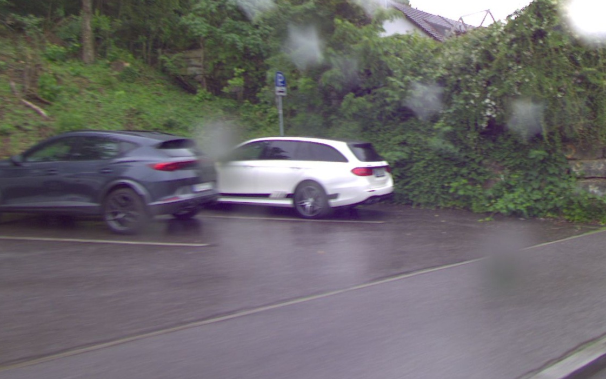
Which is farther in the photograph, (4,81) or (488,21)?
(4,81)

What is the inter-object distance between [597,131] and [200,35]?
1506 centimetres

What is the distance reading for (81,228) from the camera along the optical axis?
29.1 ft

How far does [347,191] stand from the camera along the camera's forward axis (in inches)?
381

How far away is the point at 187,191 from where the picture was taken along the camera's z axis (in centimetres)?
861

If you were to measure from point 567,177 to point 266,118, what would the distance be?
1091 cm

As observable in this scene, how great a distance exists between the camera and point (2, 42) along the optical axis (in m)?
21.6

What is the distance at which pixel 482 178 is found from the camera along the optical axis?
1110 cm

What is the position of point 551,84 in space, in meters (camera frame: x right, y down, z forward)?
(4.80, -1.93, 9.75)

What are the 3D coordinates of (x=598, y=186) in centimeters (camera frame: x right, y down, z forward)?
(564, -2, 969)

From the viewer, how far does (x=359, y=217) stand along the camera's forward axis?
32.0 feet

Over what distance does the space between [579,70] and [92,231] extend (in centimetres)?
889

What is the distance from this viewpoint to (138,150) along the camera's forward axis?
28.0ft

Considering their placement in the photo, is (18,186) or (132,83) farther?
(132,83)

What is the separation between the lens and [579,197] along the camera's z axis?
9.46 m

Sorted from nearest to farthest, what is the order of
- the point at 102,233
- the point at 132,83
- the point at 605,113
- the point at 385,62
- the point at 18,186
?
the point at 102,233, the point at 18,186, the point at 605,113, the point at 385,62, the point at 132,83

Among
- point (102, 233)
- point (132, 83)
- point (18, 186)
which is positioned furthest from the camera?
point (132, 83)

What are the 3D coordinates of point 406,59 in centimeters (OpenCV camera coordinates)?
(249, -299, 1252)

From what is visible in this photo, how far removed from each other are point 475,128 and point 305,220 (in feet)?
14.8

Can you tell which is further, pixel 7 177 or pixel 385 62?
pixel 385 62

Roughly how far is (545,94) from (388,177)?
3.42 m

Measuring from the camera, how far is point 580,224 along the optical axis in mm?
9027

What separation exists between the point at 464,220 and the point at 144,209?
5.29 meters
